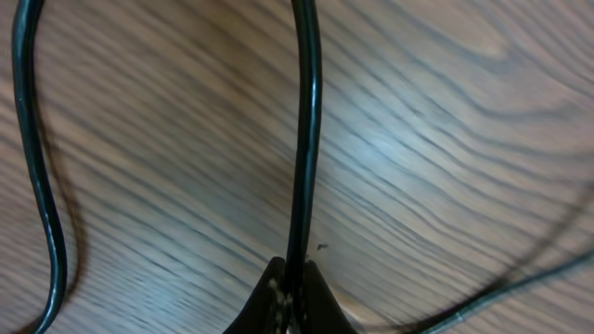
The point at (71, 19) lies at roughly 0.108 meters from the camera.
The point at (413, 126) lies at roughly 0.124 meters from the camera.
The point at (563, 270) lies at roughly 0.143 meters from the camera.
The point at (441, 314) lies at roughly 0.144 meters from the camera.
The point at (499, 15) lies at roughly 0.117 meters from the camera.
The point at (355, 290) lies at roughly 0.138 meters from the camera.
